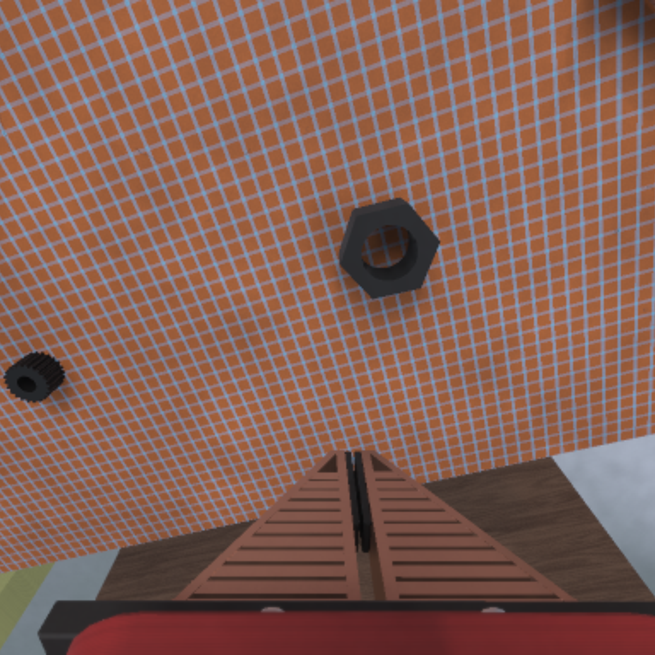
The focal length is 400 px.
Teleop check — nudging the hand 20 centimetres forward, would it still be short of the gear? Nope
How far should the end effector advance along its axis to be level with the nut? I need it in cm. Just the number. 9.4
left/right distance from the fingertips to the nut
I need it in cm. right 2.8
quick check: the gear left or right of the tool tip left
